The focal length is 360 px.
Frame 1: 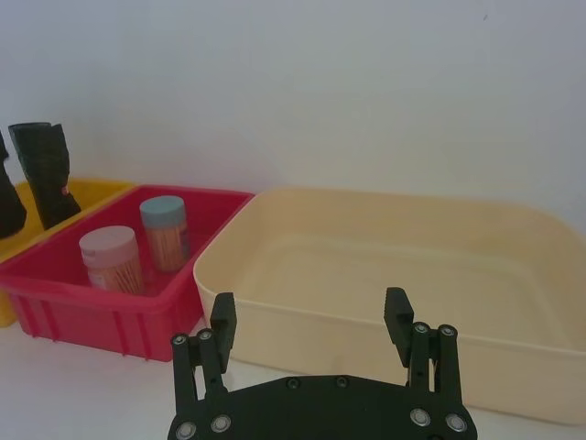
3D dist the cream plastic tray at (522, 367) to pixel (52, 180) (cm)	53.0
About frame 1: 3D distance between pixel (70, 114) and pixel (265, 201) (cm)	32.6
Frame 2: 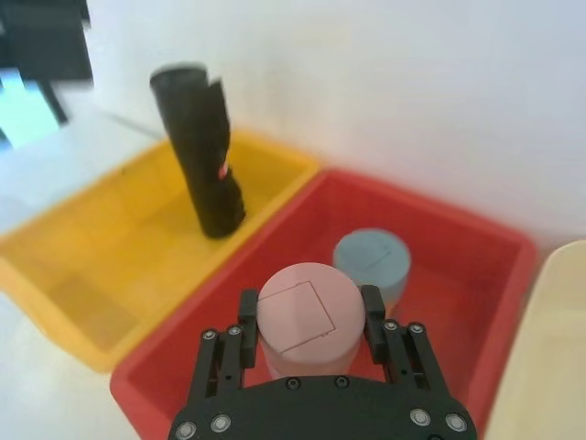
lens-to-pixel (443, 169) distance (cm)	29.5
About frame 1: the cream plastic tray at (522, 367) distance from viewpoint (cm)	23.7
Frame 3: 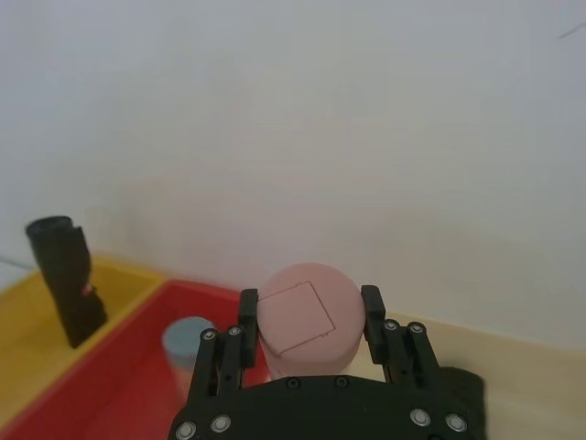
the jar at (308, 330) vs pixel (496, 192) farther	pixel (496, 192)
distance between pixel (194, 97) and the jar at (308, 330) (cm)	29.8
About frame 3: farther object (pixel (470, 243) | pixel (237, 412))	pixel (470, 243)
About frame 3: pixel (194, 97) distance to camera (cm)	37.1
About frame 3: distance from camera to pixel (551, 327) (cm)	34.4
